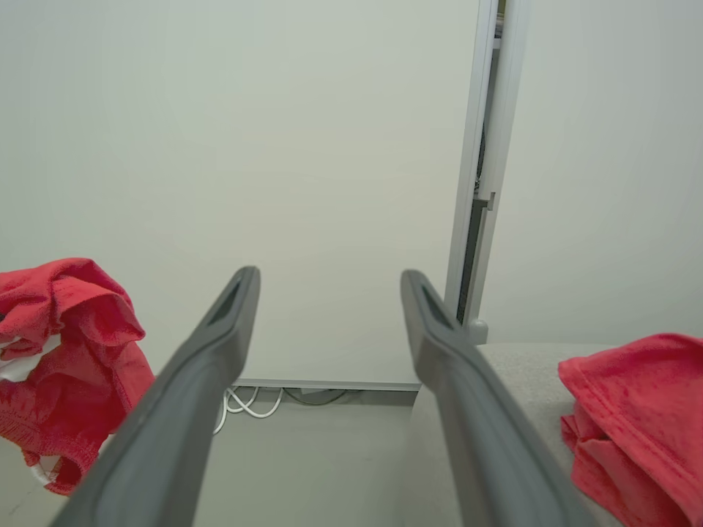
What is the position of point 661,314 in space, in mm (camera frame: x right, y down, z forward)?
(639, 105, 750)

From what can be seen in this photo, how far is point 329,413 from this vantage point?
812 mm

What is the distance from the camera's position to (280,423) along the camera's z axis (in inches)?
30.71

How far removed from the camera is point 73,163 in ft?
2.04

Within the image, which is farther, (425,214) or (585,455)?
(425,214)

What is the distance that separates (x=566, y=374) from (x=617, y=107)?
550 mm

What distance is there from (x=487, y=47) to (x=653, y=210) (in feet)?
1.42

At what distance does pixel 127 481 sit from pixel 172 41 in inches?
27.37

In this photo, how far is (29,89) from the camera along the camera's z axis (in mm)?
577

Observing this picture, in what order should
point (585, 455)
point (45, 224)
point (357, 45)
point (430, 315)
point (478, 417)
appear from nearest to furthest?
1. point (478, 417)
2. point (430, 315)
3. point (585, 455)
4. point (357, 45)
5. point (45, 224)

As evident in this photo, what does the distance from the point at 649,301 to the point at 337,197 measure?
2.183 feet

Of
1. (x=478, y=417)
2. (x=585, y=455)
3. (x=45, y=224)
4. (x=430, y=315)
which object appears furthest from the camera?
(x=45, y=224)

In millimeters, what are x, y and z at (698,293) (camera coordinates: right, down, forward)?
(704, 62, 733)

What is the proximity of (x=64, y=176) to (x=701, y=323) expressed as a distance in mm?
1312

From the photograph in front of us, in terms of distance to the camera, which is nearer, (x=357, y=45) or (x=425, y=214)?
(x=357, y=45)

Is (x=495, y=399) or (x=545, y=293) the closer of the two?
(x=495, y=399)

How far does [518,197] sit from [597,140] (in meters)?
0.16

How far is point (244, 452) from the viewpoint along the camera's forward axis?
70.3 centimetres

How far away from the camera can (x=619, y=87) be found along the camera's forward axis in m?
0.59

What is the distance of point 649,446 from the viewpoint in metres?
0.22

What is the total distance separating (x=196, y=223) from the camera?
0.67m

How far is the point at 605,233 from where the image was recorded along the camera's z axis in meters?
0.69

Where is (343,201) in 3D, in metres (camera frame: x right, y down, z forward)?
(-0.018, -0.113, 0.659)
